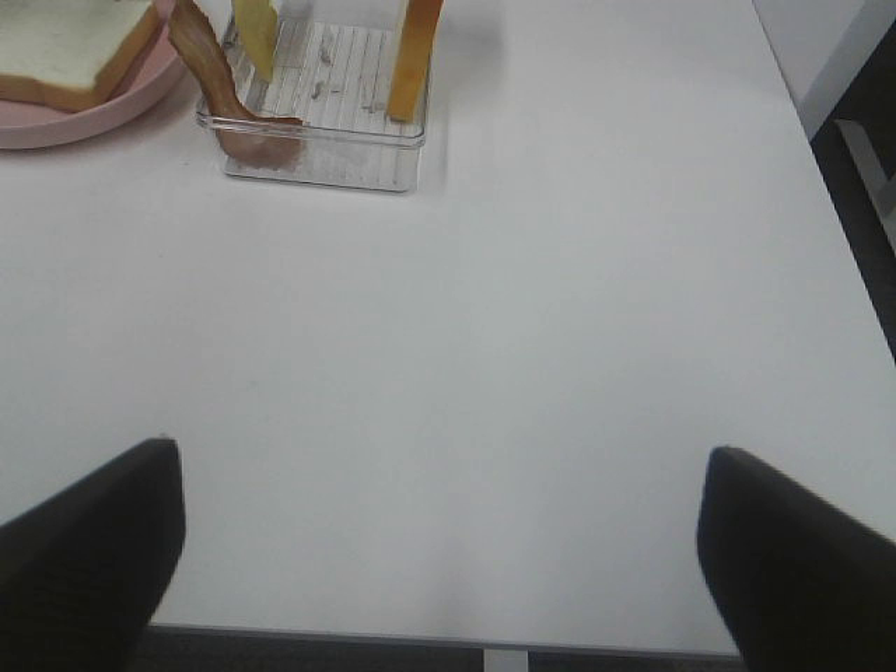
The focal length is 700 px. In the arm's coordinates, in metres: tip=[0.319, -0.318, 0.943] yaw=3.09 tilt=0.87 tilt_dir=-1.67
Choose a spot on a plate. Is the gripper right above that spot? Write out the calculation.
Plate: at (30, 126)
Where the gripper would land: (411, 618)
Offset right in the image ≈ -0.226 m
Offset up in the image ≈ 0.262 m
Image right, in the arm's axes = (cos(yaw), sin(yaw)) = (cos(3.09), sin(3.09)) = (-0.999, 0.052)
Image up, in the arm's axes = (-sin(yaw), cos(yaw)) = (-0.052, -0.999)
Move = offset right × image right + offset up × image up = -0.226 × (-0.999, 0.052) + 0.262 × (-0.052, -0.999) = (0.212, -0.273) m
New position = tip + move = (0.319, -0.318) + (0.212, -0.273) = (0.531, -0.591) m
Distance to move = √(0.212² + (-0.273)²) = 0.346 m
Lined up (within 0.02 m)? 0.346 ≥ 0.02, so no
